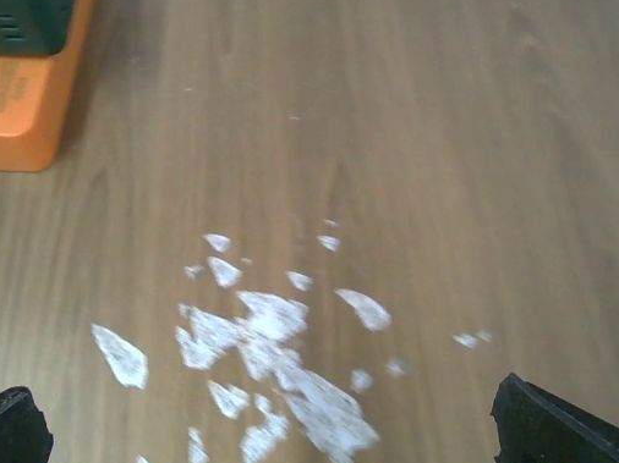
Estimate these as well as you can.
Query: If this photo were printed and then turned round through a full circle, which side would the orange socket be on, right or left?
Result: left
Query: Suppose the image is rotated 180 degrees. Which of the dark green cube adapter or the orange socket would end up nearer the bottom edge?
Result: the dark green cube adapter
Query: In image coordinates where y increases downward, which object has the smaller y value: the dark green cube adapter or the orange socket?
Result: the dark green cube adapter
